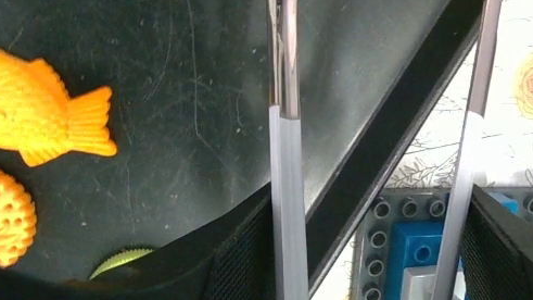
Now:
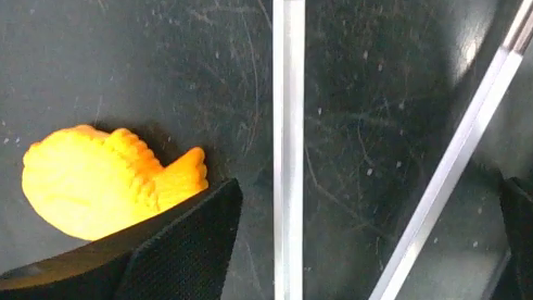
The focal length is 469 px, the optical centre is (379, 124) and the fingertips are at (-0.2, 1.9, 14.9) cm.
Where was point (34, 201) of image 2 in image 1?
out of view
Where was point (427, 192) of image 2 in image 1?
[275, 152]
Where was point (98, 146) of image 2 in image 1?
[19, 68]
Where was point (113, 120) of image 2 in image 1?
[29, 50]
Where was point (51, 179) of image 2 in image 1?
out of view
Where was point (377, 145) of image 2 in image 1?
[247, 113]
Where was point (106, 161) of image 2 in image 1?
[26, 82]
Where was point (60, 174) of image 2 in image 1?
out of view
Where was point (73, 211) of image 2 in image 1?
out of view
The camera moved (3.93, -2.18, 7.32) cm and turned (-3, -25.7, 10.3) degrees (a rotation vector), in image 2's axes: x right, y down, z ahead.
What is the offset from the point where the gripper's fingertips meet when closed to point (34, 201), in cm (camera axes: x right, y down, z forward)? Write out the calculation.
Same point in image 1: out of view, so can't triangulate
Depth ≈ 14.6 cm
Right of the camera ≈ -10.9 cm
Down from the camera ≈ 2.4 cm
From the fingertips = (right, down, depth) - fingertips = (-10.9, 2.4, 14.6) - (-0.2, 1.9, 14.9) = (-10.7, 0.5, -0.3) cm
Is that point where the fingertips would close? no
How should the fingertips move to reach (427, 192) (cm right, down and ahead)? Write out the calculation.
Same point in image 1: (275, 152)
Lens distortion: small
Corrected for the turn = (275, 152) rotated by (3, 25.7, -10.3) degrees = (492, 126)
Parallax in y = 126 - 192 = -66 px
Pixels from centre = 126 - 124 = 2 px
Depth = (focal length · move down - pixels from centre · move ahead) / parallax = (469 · (-2.18) - 2 · 7.32) / (-66) = (-1022.42 - 14.64) / (-66) = -1037.06 / (-66) = 15.7 cm
Right of the camera = (x - centre x) · depth / focal length = (427 - 379) · 15.7 / 469 = 1.6 cm
Down from the camera = (y - centre y) · depth / focal length = (192 - 124) · 15.7 / 469 = 2.3 cm
From the fingertips = (right, down, depth) - fingertips = (1.6, 2.3, 15.7) - (-0.2, 1.9, 14.9) = (1.8, 0.4, 0.8) cm
Is that point where the fingertips would close? yes
